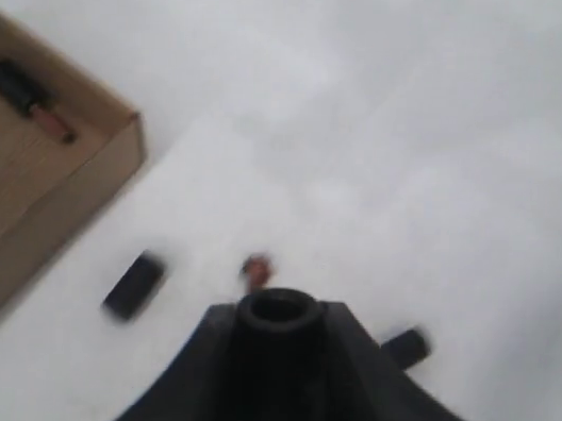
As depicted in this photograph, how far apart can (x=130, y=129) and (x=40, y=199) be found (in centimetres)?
6.4

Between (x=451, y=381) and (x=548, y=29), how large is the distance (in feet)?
1.060

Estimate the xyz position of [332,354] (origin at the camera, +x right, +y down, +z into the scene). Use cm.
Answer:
(0.9, 2.6, 9.5)

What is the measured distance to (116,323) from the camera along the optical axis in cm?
29.3

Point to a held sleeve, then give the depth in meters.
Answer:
(276, 389), 0.103 meters

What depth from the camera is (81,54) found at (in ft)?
1.212

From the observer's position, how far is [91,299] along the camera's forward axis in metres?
0.296

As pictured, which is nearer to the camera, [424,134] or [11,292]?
[11,292]

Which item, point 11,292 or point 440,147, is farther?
point 440,147

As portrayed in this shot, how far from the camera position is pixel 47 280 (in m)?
0.297

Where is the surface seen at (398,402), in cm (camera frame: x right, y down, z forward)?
(1.7, 2.8, 7.8)

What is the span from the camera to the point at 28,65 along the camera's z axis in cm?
33.7

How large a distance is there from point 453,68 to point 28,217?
331mm

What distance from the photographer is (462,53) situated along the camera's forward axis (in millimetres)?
431

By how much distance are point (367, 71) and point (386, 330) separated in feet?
0.656

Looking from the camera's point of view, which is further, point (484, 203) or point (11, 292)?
point (484, 203)

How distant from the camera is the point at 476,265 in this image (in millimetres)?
351

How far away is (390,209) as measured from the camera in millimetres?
357
